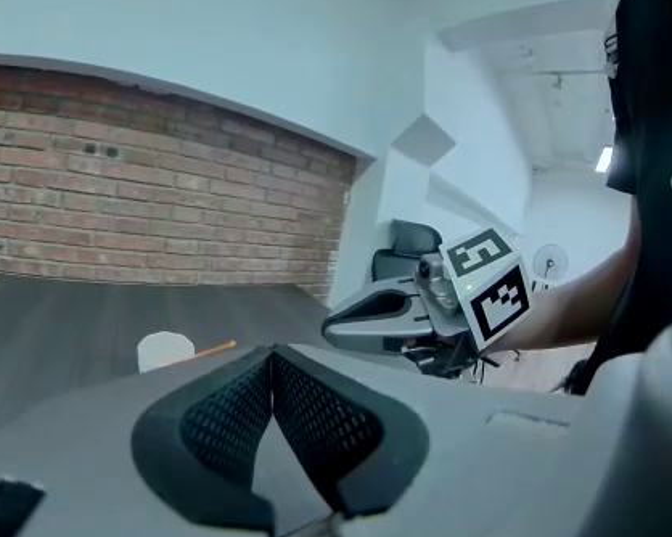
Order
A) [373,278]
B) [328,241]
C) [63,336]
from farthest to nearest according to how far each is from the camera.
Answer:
[328,241]
[373,278]
[63,336]

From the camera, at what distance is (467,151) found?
1712 millimetres

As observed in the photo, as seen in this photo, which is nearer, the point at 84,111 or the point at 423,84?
the point at 84,111

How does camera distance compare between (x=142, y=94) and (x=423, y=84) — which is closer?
(x=142, y=94)

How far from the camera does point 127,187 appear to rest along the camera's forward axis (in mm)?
537

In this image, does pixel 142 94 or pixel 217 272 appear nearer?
pixel 142 94

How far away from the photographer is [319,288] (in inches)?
48.74

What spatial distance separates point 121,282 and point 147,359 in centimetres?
49.8

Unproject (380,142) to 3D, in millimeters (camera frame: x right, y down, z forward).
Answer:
(223, -563, 1027)

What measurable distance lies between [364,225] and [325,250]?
0.218 m

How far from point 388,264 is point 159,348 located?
2.931 ft

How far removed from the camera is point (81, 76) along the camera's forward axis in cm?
30.4

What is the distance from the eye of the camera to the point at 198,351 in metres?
0.500

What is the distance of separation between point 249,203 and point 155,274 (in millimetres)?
433

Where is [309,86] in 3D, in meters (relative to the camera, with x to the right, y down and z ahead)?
(-0.066, -0.647, 0.713)

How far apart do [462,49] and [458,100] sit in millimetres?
290

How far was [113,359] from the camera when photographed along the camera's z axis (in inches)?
14.15

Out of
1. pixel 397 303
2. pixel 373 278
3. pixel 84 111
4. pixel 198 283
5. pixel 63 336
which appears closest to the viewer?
pixel 397 303

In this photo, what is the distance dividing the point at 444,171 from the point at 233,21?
1445 millimetres

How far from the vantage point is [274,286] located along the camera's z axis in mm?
1011

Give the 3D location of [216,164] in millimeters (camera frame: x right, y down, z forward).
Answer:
(-404, -352, 708)

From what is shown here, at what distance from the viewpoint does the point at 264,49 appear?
1.831 feet

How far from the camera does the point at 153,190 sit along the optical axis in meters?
0.595
